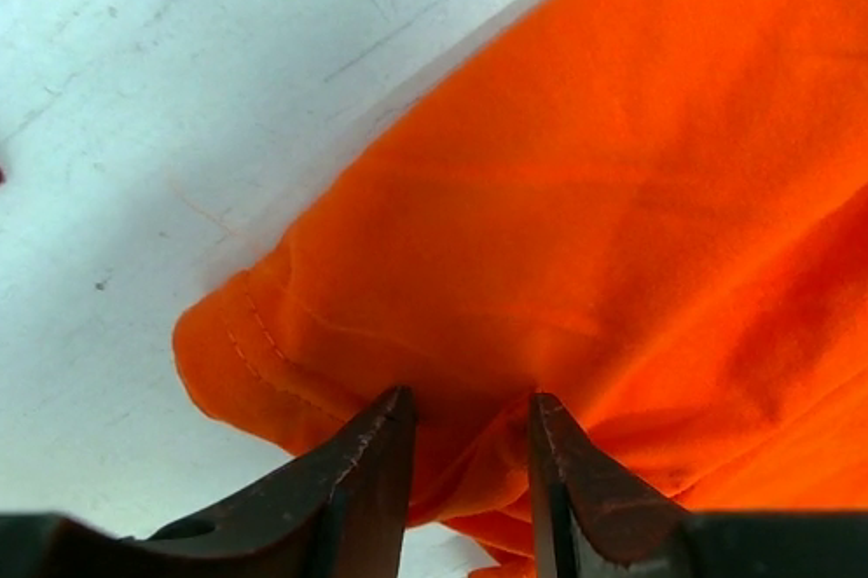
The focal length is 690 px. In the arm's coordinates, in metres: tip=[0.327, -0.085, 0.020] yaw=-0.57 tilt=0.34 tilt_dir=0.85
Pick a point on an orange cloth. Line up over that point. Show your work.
Orange cloth: pixel (737, 205)
Where the gripper would land: (468, 406)
Error right in the picture ≈ 0.050 m
Error up in the picture ≈ 0.045 m
Picture right, in the arm's axes = (cos(yaw), sin(yaw)) = (cos(-0.57), sin(-0.57)) = (0.842, -0.540)
Picture up, in the arm's axes = (-sin(yaw), cos(yaw)) = (0.540, 0.842)
Move = error right × picture right + error up × picture up = 0.050 × (0.842, -0.540) + 0.045 × (0.540, 0.842) = (0.066, 0.011) m
New position = tip + move = (0.327, -0.085) + (0.066, 0.011) = (0.393, -0.074) m
Length of the move = √(0.066² + 0.011²) = 0.067 m
Lined up before the move (within 0.02 m)? 0.067 ≥ 0.02, so no
